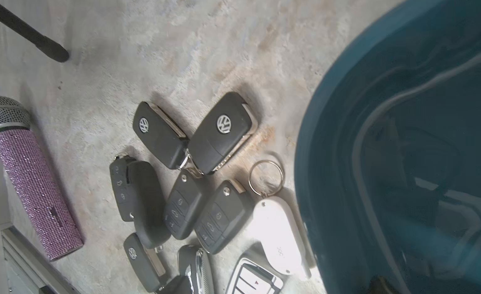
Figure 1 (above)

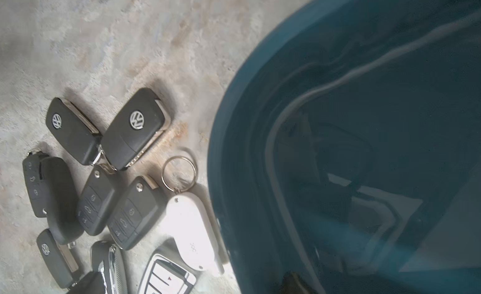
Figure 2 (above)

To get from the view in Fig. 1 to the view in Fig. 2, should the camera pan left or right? right
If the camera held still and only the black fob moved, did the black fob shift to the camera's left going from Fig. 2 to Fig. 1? no
